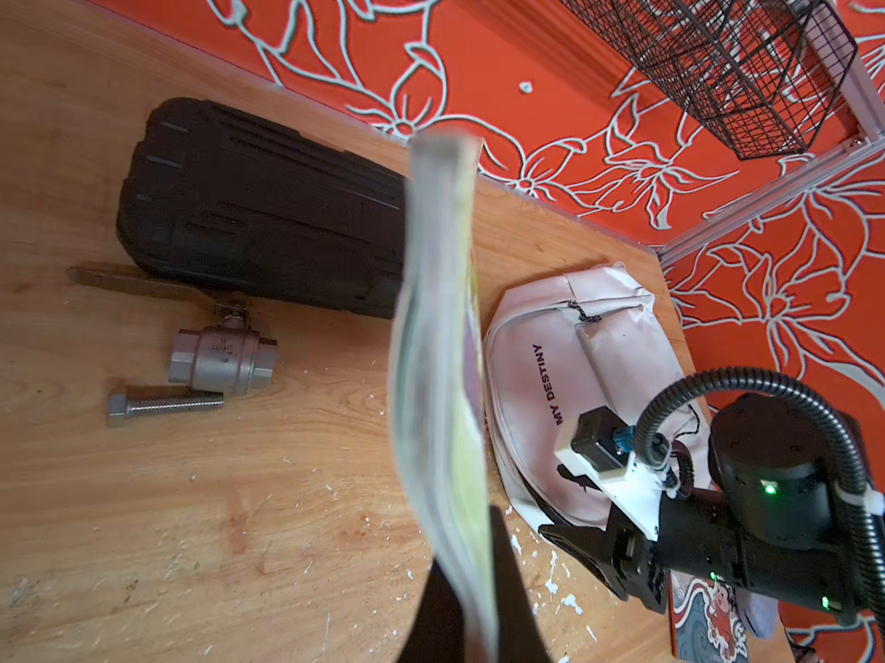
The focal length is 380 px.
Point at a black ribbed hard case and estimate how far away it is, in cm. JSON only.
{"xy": [261, 218], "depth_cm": 30.0}
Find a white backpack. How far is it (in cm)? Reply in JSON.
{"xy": [544, 359], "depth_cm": 48.5}
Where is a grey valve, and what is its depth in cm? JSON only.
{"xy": [223, 359], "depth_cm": 27.0}
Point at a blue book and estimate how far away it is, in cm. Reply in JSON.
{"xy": [704, 624], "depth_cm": 50.1}
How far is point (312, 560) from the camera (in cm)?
29.2
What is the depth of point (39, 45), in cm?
31.7
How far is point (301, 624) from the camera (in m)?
0.273
